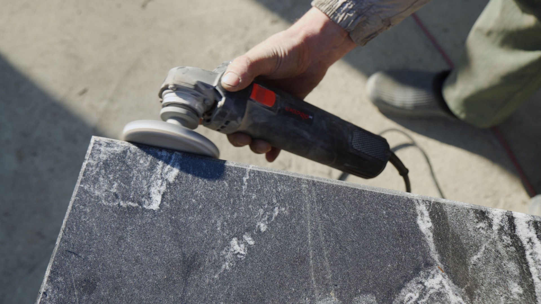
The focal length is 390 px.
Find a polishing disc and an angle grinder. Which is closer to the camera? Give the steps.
Polishing disc: at (169, 137), depth ≈ 42.7 cm
Angle grinder: at (258, 123), depth ≈ 53.5 cm
Comparison: 42.7 < 53.5
Closer: polishing disc
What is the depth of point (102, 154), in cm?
43.0
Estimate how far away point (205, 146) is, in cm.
44.4
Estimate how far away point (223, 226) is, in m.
0.42
